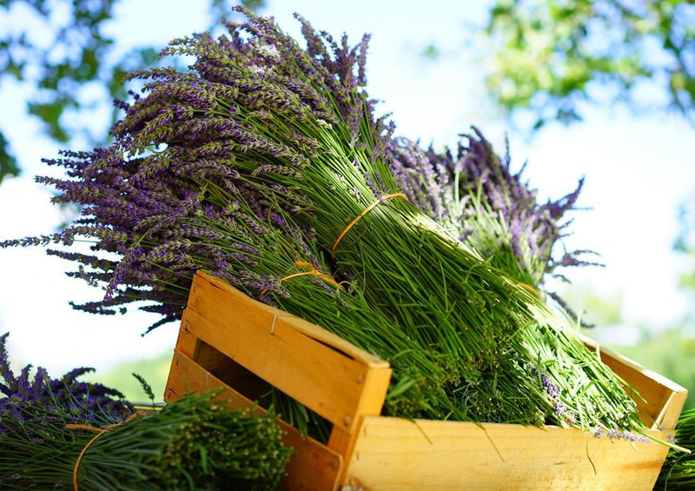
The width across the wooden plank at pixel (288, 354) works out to 6.2 cm.
